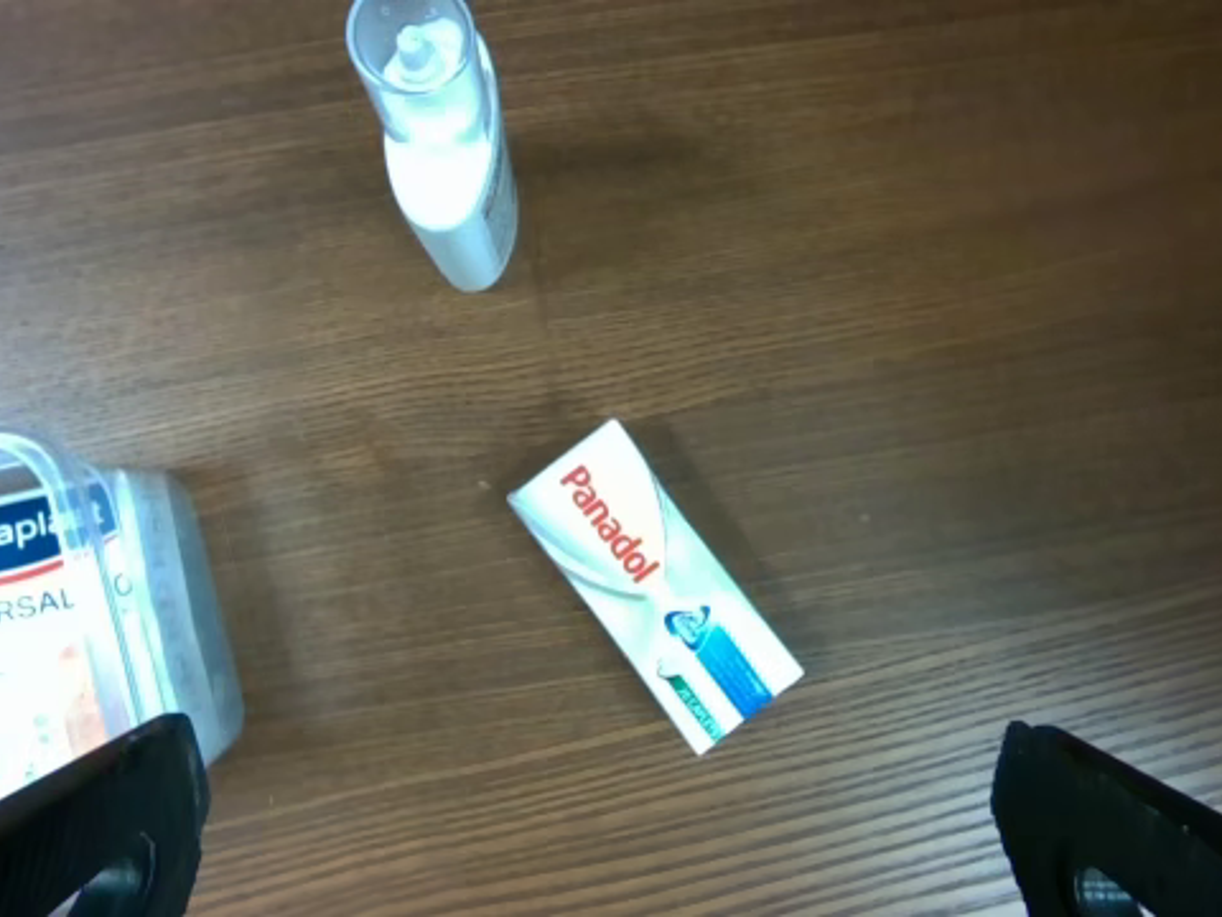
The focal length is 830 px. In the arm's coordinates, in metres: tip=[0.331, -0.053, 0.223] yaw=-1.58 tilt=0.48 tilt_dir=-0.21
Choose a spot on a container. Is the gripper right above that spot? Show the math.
Container: at (21, 632)
Spot straight below the gripper: (566, 573)
Gap right in the picture ~ -0.180 m
Gap up in the picture ~ -0.019 m
Picture right, in the arm's axes = (cos(yaw), sin(yaw)) = (cos(-1.58), sin(-1.58)) = (-0.009, -1.000)
Picture up, in the arm's axes = (-sin(yaw), cos(yaw)) = (1.000, -0.009)
Move = gap right * picture right + gap up * picture up = -0.180 * (-0.009, -1.000) + (-0.019) * (1.000, -0.009) = (-0.017, 0.180) m
Goal = tip + move = (0.331, -0.053) + (-0.017, 0.180) = (0.314, 0.127) m
Distance to move = sqrt((-0.017)**2 + 0.180**2) = 0.181 m
Lined up (within 0.02 m)? 0.181 >= 0.02, so no
